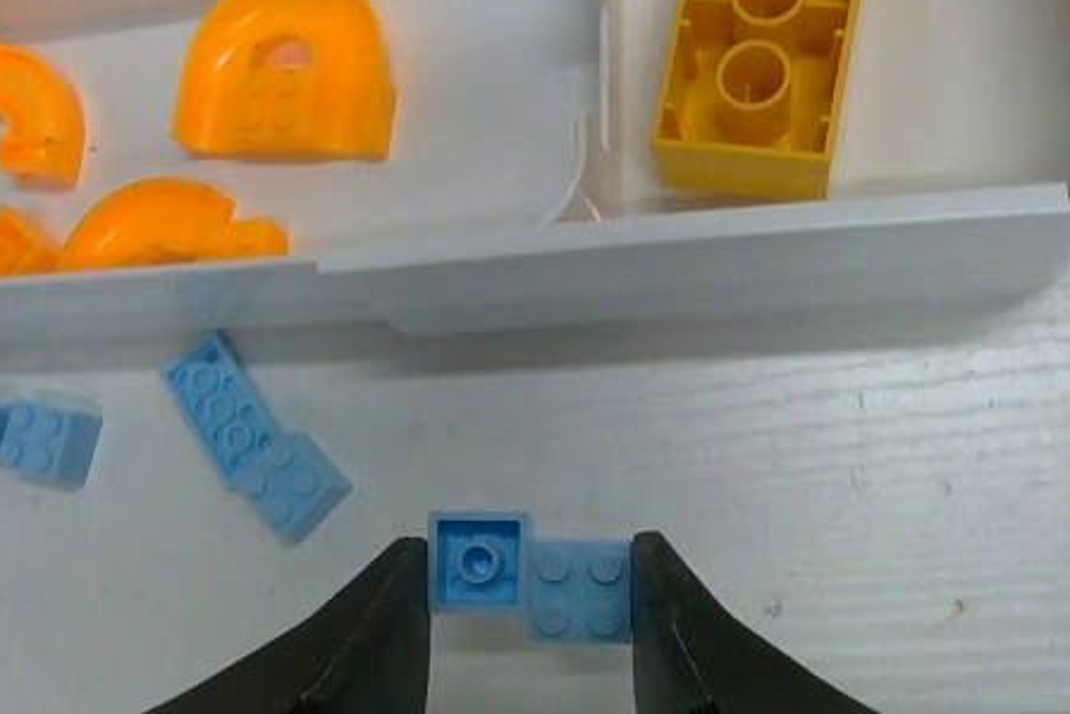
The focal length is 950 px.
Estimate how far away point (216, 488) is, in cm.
20.3
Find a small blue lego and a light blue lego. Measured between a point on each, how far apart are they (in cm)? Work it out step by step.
Small blue lego: at (579, 581), depth ≈ 14.3 cm
Light blue lego: at (478, 548), depth ≈ 14.5 cm
Offset across the image ≈ 1.6 cm
Depth offset = 14.5 - 14.3 = 0.2 cm
Straight-line distance = √(offset across the image² + depth offset²) = √(1.6² + 0.2²) = 1.6 cm
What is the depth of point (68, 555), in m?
0.209
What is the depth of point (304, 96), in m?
0.197
